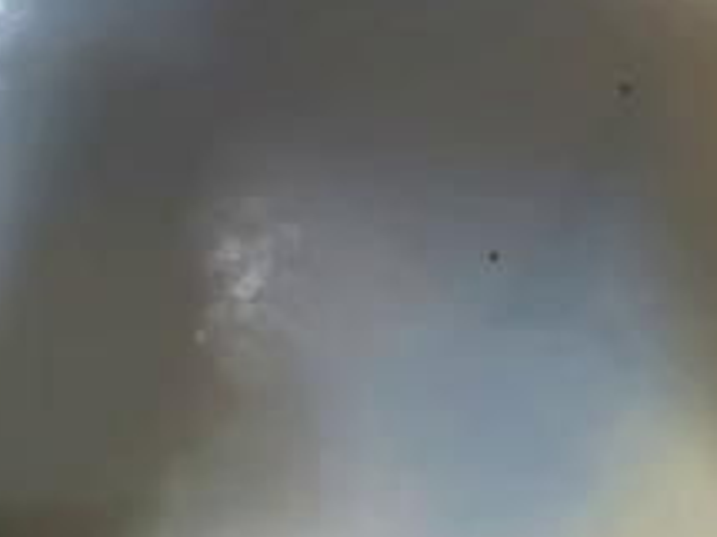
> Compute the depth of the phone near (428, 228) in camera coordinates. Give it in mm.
about 78mm
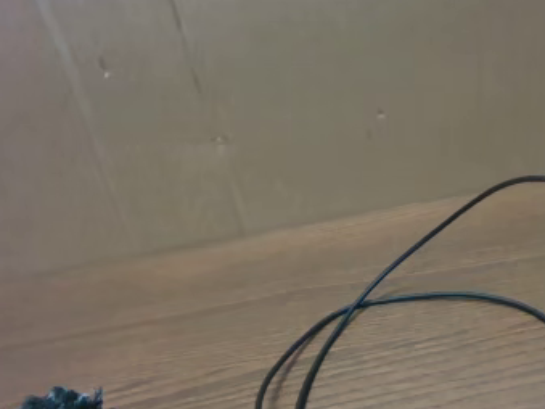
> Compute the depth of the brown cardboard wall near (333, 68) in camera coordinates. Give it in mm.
about 584mm
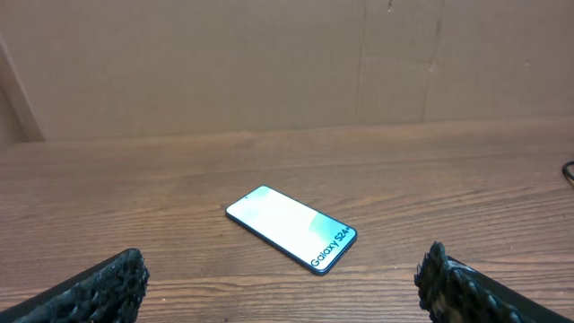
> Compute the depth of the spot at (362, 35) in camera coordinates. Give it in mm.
about 548mm
